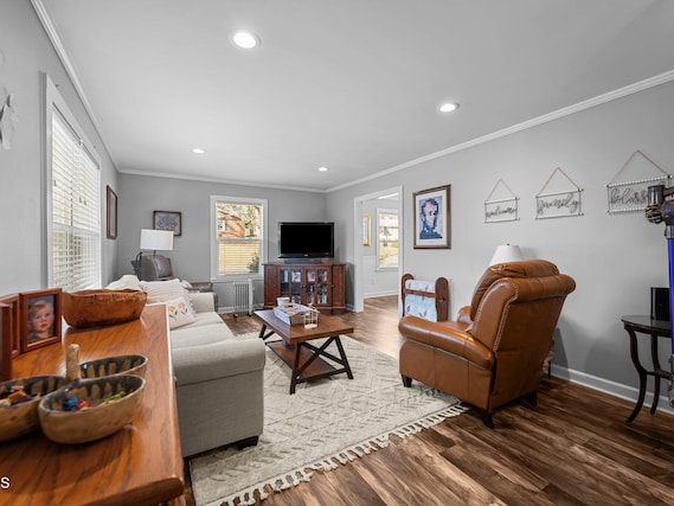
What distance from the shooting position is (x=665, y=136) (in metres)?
2.18

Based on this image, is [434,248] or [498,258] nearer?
[498,258]

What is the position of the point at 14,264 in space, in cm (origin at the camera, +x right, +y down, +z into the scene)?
(-136, 5, 141)

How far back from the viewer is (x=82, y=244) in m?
2.74

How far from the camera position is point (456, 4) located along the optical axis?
157cm

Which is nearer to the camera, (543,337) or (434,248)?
(543,337)

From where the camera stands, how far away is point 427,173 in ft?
13.7

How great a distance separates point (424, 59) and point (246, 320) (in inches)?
169

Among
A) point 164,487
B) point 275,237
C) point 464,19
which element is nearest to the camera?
point 164,487

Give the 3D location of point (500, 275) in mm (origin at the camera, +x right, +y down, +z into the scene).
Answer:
(1018, 140, 1930)

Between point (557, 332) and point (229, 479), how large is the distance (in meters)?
2.86

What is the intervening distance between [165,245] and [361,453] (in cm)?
368

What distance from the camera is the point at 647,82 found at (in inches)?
87.4

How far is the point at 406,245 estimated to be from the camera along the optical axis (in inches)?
178

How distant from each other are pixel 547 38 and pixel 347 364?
268 centimetres

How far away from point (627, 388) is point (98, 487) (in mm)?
3317

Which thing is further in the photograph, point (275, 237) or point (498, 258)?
point (275, 237)

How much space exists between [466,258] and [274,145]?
103 inches

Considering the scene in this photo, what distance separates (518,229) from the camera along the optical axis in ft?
10.2

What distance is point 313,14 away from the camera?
1.66 m

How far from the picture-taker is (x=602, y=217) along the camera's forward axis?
98.6 inches

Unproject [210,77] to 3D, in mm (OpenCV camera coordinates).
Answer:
(-889, -1238, 2286)

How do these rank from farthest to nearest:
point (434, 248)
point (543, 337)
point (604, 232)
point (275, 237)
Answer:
point (275, 237) > point (434, 248) > point (604, 232) > point (543, 337)
